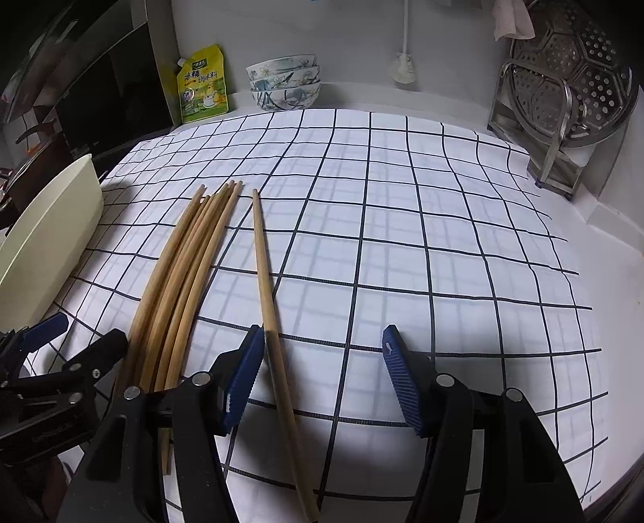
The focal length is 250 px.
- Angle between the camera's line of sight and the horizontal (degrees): 51
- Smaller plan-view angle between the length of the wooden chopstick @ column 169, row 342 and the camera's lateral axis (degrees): 67
